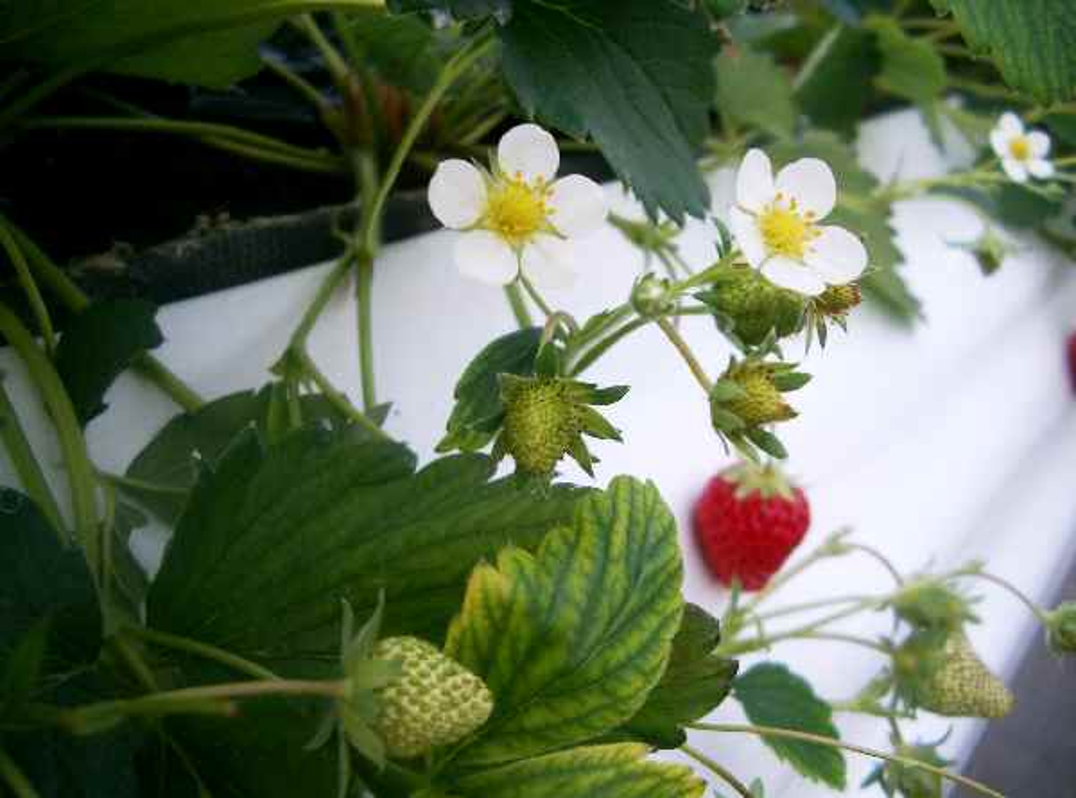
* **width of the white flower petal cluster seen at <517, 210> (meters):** 0.030
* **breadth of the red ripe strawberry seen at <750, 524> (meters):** 0.028
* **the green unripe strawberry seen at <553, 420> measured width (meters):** 0.023
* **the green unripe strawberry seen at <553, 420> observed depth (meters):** 0.294
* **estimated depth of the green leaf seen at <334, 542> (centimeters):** 29.1
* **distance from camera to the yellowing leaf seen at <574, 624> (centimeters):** 27.1
